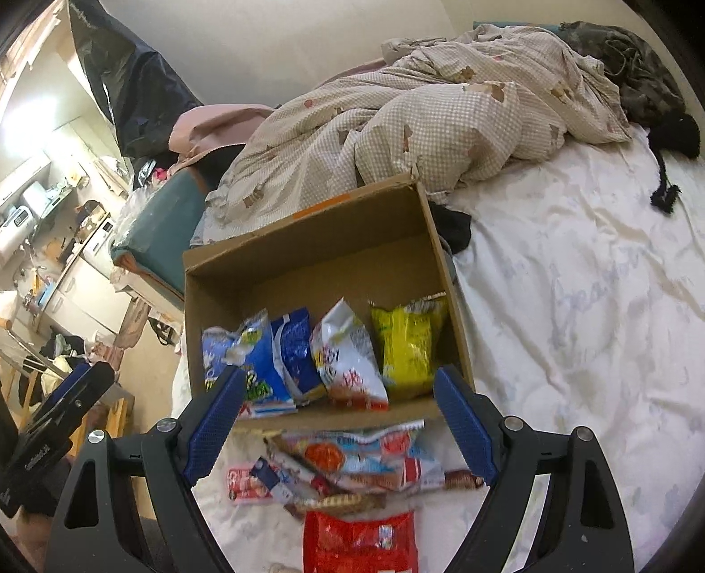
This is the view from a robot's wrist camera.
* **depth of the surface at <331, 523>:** 183 mm
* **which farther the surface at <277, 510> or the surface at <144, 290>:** The surface at <144, 290>
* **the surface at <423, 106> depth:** 359 mm
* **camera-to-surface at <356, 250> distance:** 324 mm
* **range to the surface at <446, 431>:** 227 mm
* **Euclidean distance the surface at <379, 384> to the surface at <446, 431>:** 85 mm
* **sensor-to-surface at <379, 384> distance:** 229 mm
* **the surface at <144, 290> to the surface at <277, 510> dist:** 964 mm
